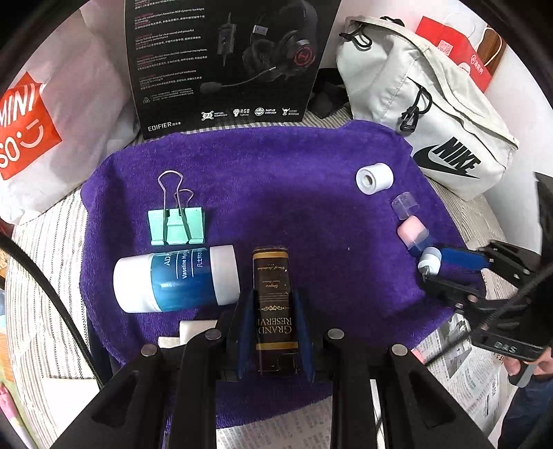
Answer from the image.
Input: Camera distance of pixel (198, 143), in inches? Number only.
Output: 6.4
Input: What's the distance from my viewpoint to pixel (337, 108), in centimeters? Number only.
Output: 28.7
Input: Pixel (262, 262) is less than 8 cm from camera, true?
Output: no
